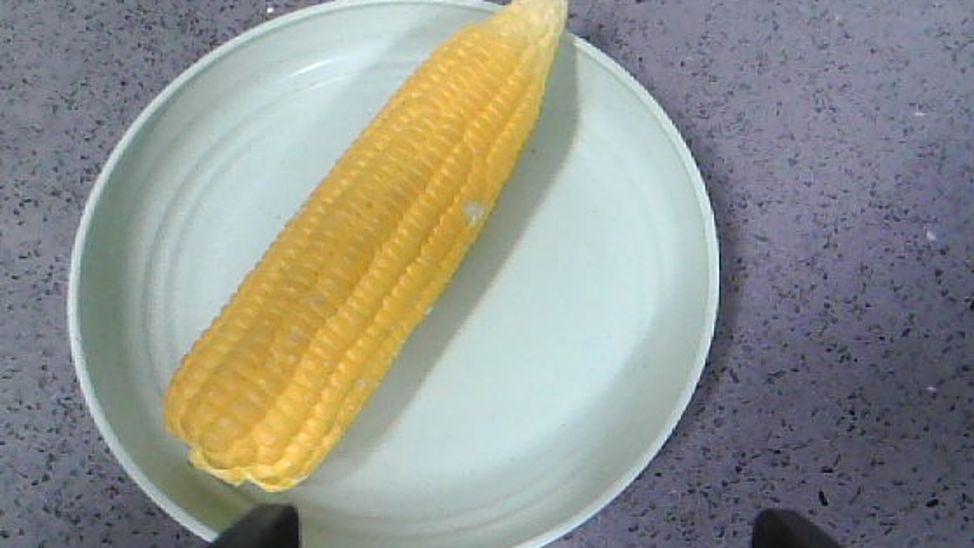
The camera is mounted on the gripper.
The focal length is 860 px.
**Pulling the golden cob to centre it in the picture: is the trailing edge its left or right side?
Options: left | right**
left

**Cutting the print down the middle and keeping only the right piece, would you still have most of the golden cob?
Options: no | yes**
no

